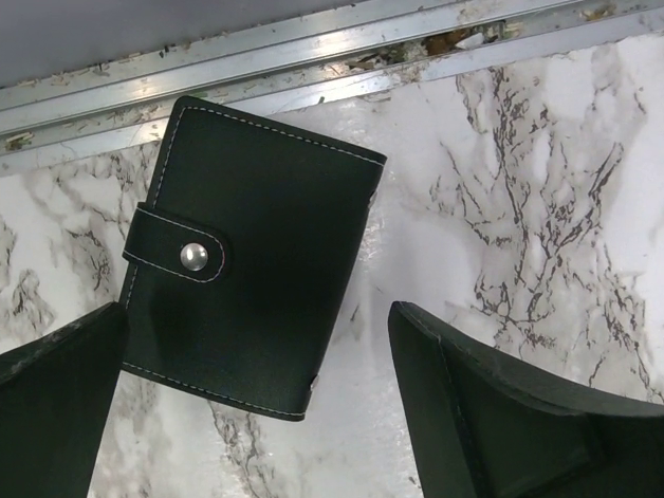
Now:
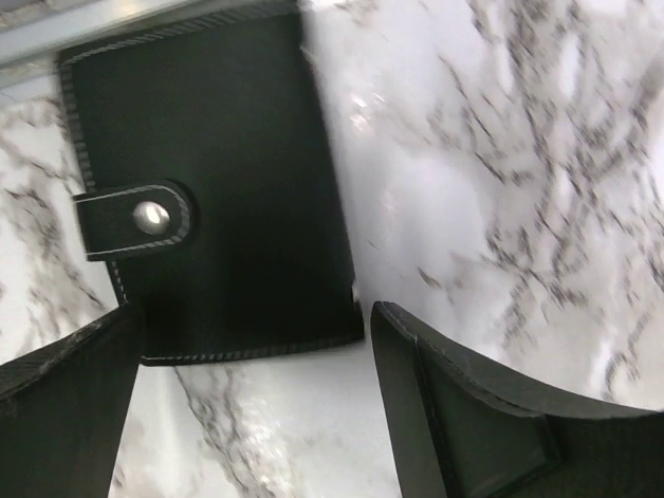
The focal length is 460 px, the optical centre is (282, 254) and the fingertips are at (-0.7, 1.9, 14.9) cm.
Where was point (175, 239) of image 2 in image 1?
[205, 279]
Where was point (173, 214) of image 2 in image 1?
[211, 260]
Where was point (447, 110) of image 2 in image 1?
[445, 184]
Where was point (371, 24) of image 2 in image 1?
[386, 114]
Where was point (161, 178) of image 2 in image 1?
[209, 229]
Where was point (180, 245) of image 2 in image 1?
[207, 285]
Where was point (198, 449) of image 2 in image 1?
[220, 464]
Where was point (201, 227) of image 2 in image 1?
[229, 275]
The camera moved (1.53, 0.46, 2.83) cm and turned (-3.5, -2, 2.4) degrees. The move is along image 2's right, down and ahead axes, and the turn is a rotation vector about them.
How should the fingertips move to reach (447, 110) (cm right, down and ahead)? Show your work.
Match in image 1: (445, 184)
Lens distortion: small
Without the rotation = (445, 184) rotated by (3.5, 2, -2.4) degrees = (462, 147)
Shift in y = 147 - 110 = 37 px
Pixels from centre = 147 - 254 = -107 px
Depth = (focal length * move down - pixels from centre * move ahead) / shift = (460 * 0.46 - (-107) * 2.83) / 37 = (211.6 - (-302.81)) / 37 = 514.41 / 37 = 13.9 cm
Right of the camera = (x - centre x) * depth / focal length = (447 - 282) * 13.9 / 460 = 5.0 cm
Down from the camera = (y - centre y) * depth / focal length = (110 - 254) * 13.9 / 460 = -4.4 cm
Offset = (right, down, depth) - fingertips = (5.0, -4.4, 13.9) - (-0.7, 1.9, 14.9) = (5.7, -6.3, -1.0) cm
If I closed now, would that point be between the fingertips? no
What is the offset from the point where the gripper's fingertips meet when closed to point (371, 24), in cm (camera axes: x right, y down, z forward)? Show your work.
Match in image 1: (386, 114)
Lens distortion: small
Without the rotation = (386, 114) rotated by (3.5, 2, -2.4) degrees = (399, 77)
Shift in y = 77 - 24 = 53 px
Pixels from centre = 77 - 254 = -177 px
Depth = (focal length * move down - pixels from centre * move ahead) / shift = (460 * 0.46 - (-177) * 2.83) / 53 = (211.6 - (-500.91)) / 53 = 712.51 / 53 = 13.4 cm
Right of the camera = (x - centre x) * depth / focal length = (371 - 282) * 13.4 / 460 = 2.6 cm
Down from the camera = (y - centre y) * depth / focal length = (24 - 254) * 13.4 / 460 = -6.7 cm
Offset = (right, down, depth) - fingertips = (2.6, -6.7, 13.4) - (-0.7, 1.9, 14.9) = (3.3, -8.6, -1.5) cm
If I closed now, would that point be between the fingertips? no
